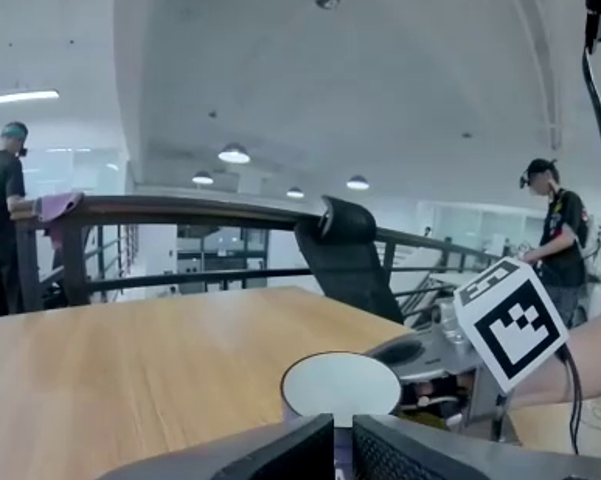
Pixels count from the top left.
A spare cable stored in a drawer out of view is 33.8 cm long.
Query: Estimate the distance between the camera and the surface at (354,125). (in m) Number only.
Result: 3.92
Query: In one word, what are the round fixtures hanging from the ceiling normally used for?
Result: Lighting
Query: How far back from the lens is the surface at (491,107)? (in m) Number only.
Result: 2.69
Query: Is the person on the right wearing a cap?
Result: Yes, the person on the right is wearing a dark cap.
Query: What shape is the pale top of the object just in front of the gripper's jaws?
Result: It is round.
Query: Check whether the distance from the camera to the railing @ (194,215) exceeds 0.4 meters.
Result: yes
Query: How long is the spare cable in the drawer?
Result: 33.8 cm
